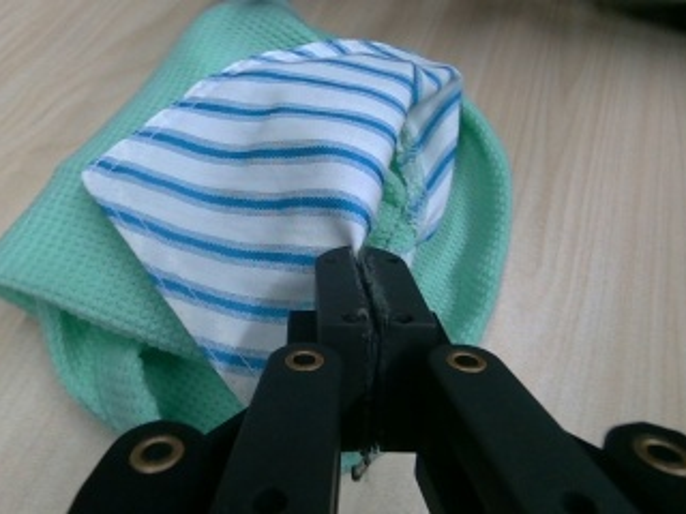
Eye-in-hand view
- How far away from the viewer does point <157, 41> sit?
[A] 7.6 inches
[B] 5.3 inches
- A
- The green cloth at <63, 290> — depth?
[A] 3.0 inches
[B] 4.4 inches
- B
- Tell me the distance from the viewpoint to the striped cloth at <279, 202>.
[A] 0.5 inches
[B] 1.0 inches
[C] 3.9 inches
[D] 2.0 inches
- C
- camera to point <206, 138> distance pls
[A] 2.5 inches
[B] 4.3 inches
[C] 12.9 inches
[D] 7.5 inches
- B
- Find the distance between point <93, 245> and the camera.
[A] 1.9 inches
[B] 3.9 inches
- B
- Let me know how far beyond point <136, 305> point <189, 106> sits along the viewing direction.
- 0.8 inches
